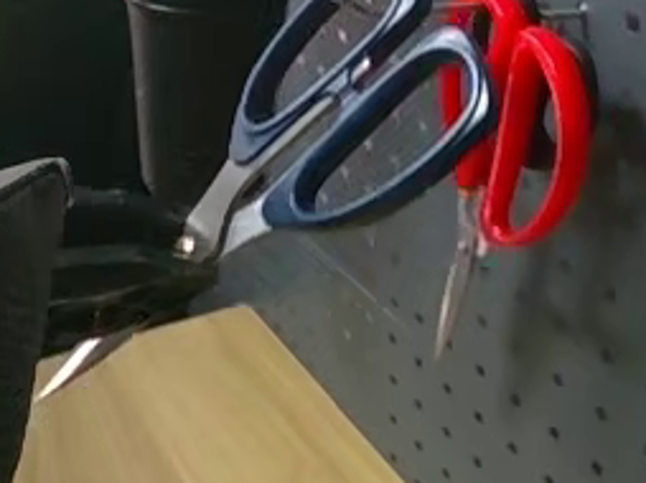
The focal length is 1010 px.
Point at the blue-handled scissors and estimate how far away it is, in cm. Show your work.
Location: (367, 85)
Opposite edges: (202, 261), (432, 31)
Size in the image = sqrt((432 - 202)^2 + (261 - 31)^2) = 325 px
Actual size: about 9.2 cm
Depth = focal length * actual size / size in the image = 1010 * 9.2 / 325 = 28.6 cm
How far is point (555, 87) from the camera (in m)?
0.287
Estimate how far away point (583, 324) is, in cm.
34.6
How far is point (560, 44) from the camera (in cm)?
29.0
